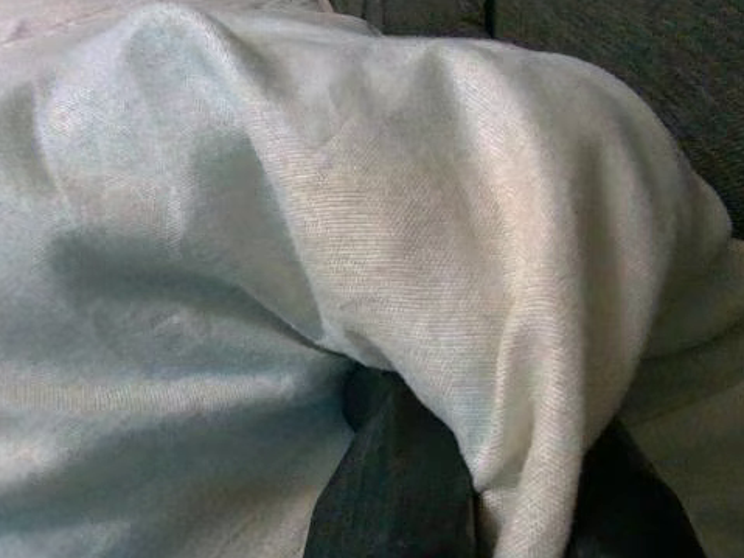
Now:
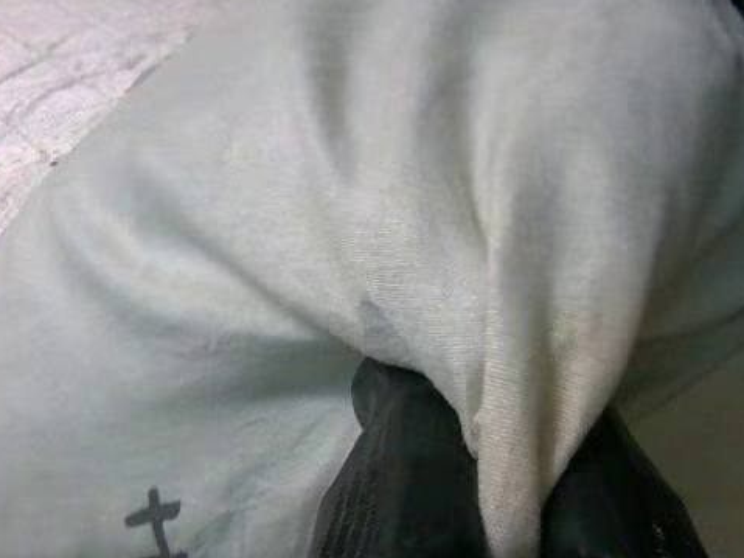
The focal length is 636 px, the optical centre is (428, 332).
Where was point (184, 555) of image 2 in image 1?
out of view
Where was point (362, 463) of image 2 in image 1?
on the gripper
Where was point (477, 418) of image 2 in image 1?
moved
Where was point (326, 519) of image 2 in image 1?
on the gripper
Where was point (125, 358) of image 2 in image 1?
out of view
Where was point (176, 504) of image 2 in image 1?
out of view
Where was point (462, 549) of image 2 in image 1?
on the gripper
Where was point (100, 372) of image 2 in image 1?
out of view
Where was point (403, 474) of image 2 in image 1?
on the gripper
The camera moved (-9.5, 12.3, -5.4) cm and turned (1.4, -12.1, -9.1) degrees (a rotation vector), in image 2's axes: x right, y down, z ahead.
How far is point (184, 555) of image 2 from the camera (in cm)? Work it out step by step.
Same point in image 1: out of view, so can't triangulate
Estimated depth ≈ 12.7 cm
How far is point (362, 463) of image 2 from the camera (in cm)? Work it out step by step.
Same point in image 1: it moves with the camera, so can't triangulate
Estimated depth ≈ 6.8 cm
